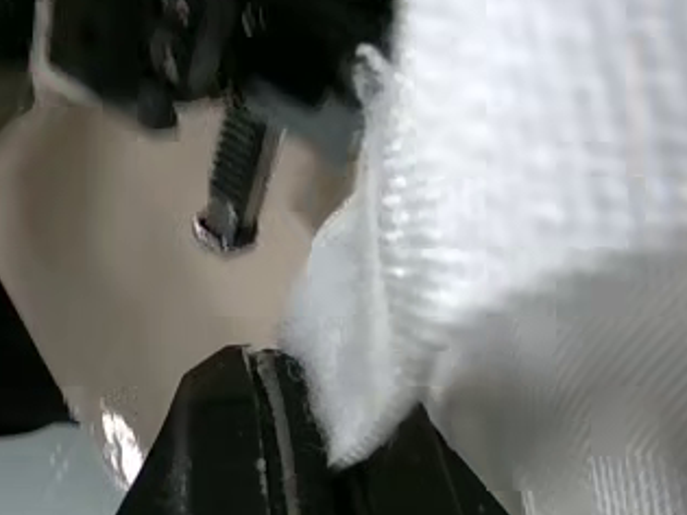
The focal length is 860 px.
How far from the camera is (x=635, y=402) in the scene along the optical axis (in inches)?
4.02

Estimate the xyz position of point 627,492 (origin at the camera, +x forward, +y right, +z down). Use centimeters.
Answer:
(10.4, 3.3, 2.7)

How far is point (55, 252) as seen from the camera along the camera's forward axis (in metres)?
0.339

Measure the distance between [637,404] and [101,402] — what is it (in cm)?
26.1

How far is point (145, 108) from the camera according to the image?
0.477 feet

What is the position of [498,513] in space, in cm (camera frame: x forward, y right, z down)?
(6.8, 1.2, 2.0)

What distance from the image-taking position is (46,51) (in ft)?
0.470

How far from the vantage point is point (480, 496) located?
0.226 ft

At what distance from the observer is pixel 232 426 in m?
0.069

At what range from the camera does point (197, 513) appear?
0.062m

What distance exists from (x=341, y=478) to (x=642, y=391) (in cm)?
4.7

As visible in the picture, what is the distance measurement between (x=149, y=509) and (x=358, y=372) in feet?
0.066

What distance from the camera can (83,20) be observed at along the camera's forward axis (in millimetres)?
139

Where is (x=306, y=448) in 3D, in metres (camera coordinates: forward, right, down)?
(0.069, -0.003, 0.015)

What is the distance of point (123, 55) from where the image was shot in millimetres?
141
